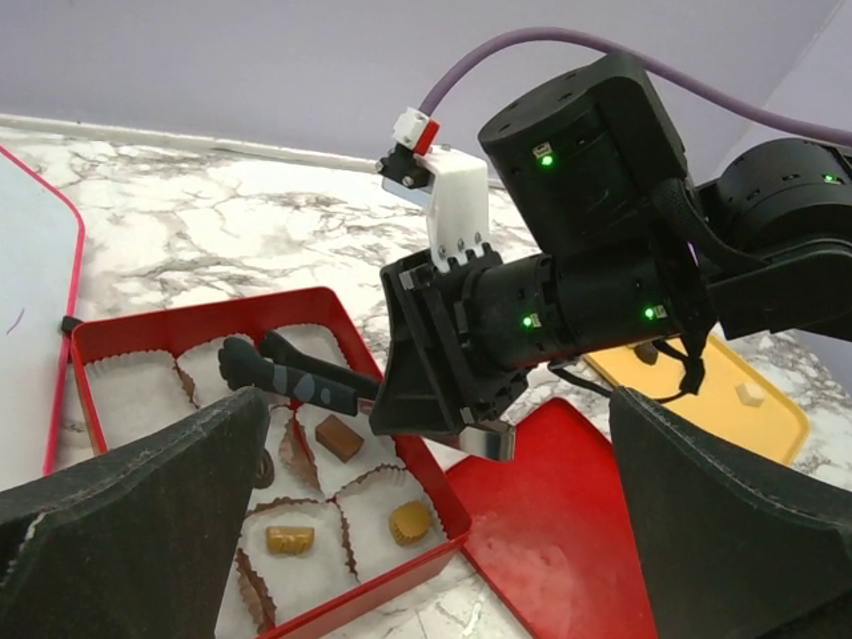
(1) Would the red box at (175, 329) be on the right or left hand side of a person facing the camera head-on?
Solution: Right.
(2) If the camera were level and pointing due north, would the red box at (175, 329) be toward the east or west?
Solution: West.
